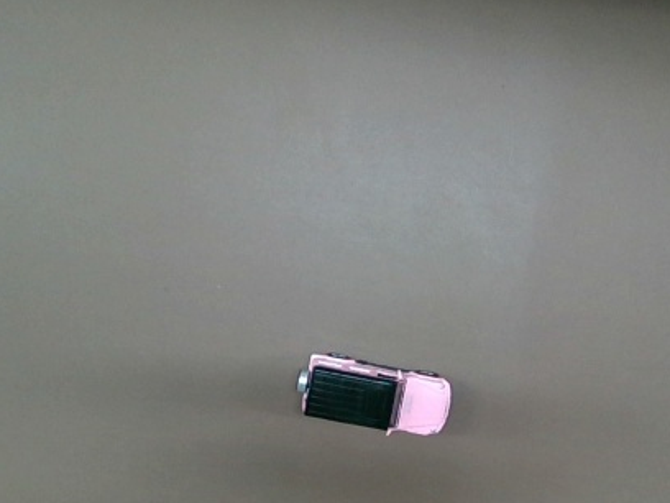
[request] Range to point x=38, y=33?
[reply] 594 mm.
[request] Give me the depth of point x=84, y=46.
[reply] 590 mm.
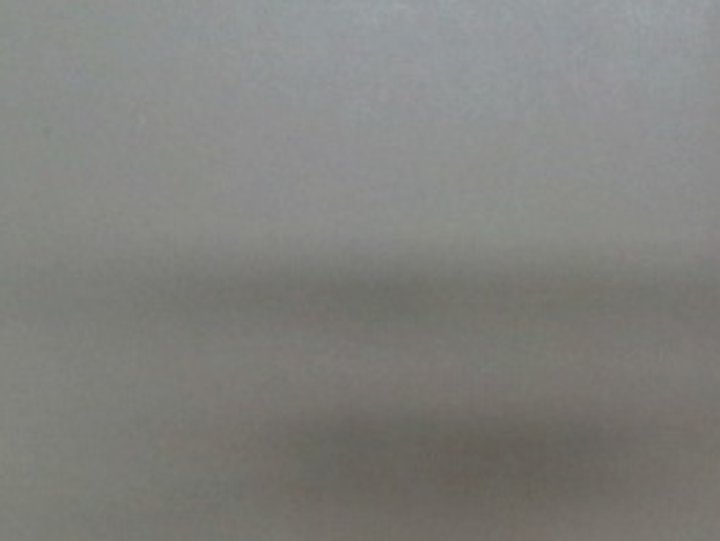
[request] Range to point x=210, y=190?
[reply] 528 mm.
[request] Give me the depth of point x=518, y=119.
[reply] 505 mm.
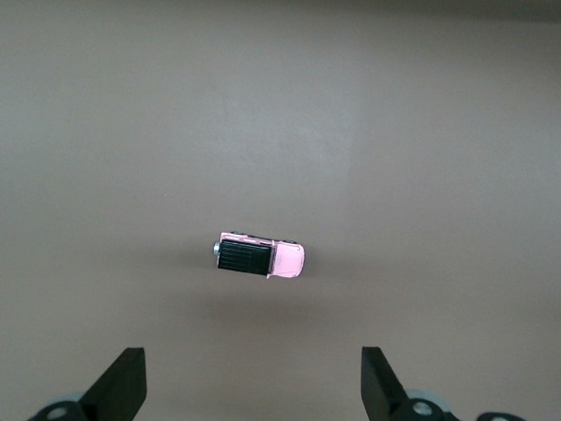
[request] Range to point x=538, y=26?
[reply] 544 mm.
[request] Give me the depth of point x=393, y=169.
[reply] 554 mm.
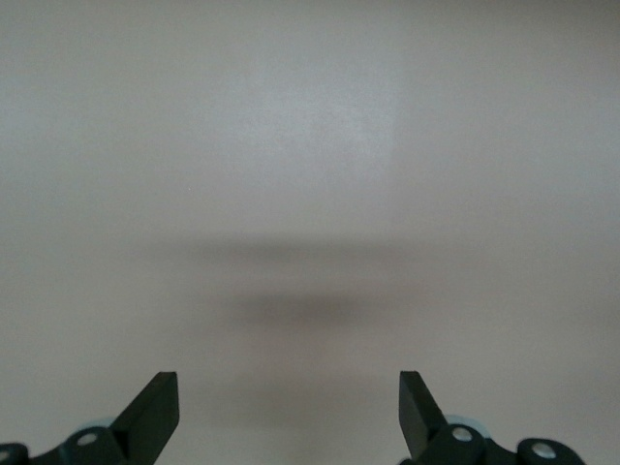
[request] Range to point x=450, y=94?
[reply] 488 mm.
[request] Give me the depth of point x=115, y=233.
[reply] 516 mm.
